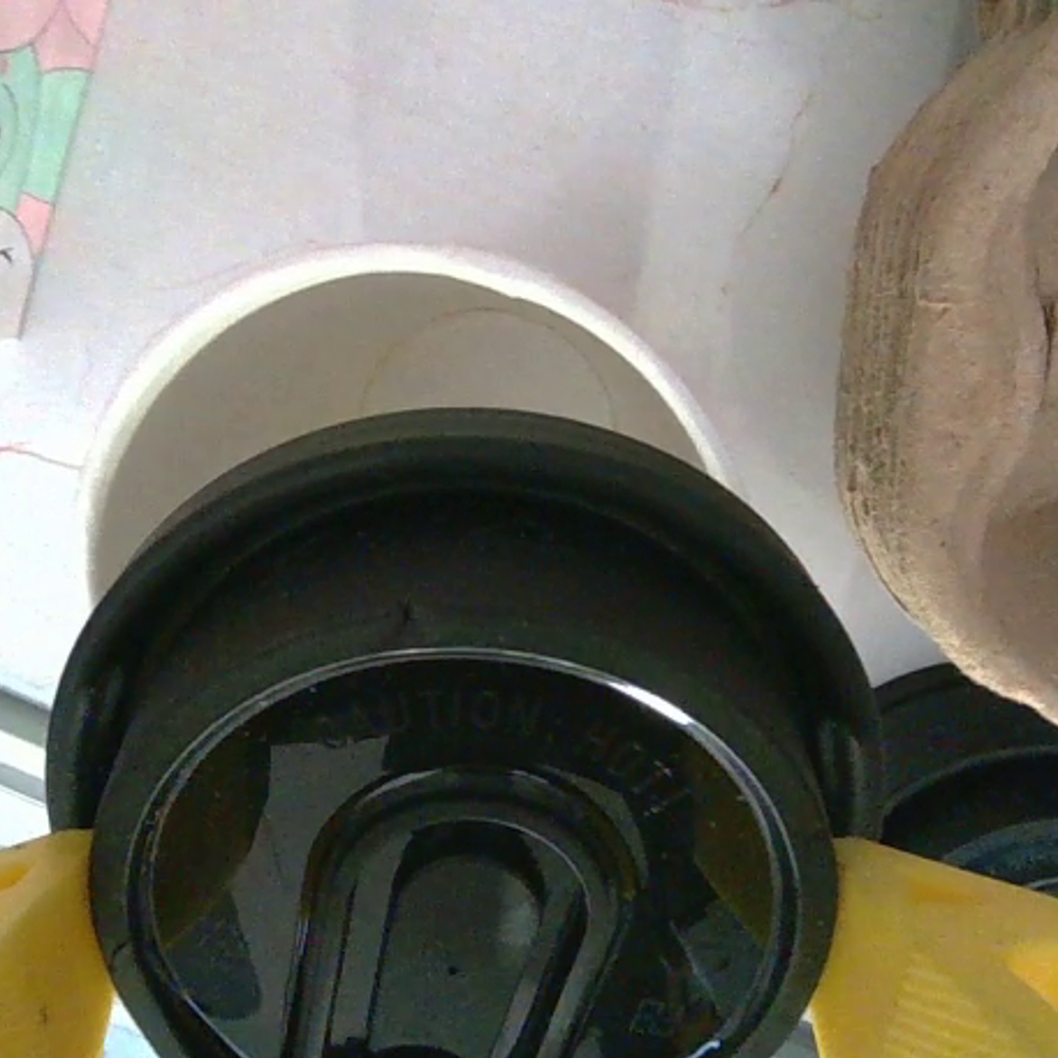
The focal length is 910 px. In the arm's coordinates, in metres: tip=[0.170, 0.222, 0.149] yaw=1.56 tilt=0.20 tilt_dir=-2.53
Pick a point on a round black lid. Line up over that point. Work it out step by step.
Round black lid: at (457, 811)
Going straight down, the gripper lands at: (464, 881)
Error right in the image: about 0.000 m
Error up in the image: about 0.014 m
Image right, in the arm's axes = (cos(yaw), sin(yaw)) = (cos(1.56), sin(1.56)) = (0.011, 1.000)
Image up, in the arm's axes = (-sin(yaw), cos(yaw)) = (-1.000, 0.011)
Move = error right * image right + error up * image up = 0.000 * (0.011, 1.000) + 0.014 * (-1.000, 0.011) = (-0.014, 0.000) m
New position = tip + move = (0.170, 0.222) + (-0.014, 0.000) = (0.156, 0.222) m
Length of the move = sqrt((-0.014)^2 + 0.000^2) = 0.014 m
Already lined up (within 0.02 m)? 0.014 < 0.02, so yes
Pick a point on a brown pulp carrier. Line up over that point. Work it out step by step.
Brown pulp carrier: at (1036, 373)
Going straight down, the gripper lands at: (464, 881)
Error right in the image: about 0.071 m
Error up in the image: about 0.048 m
Image right, in the arm's axes = (cos(yaw), sin(yaw)) = (cos(1.56), sin(1.56)) = (0.011, 1.000)
Image up, in the arm's axes = (-sin(yaw), cos(yaw)) = (-1.000, 0.011)
Move = error right * image right + error up * image up = 0.071 * (0.011, 1.000) + 0.048 * (-1.000, 0.011) = (-0.047, 0.072) m
New position = tip + move = (0.170, 0.222) + (-0.047, 0.072) = (0.123, 0.294) m
Length of the move = sqrt((-0.047)^2 + 0.072^2) = 0.086 m
Already lined up (within 0.02 m)? 0.086 >= 0.02, so no
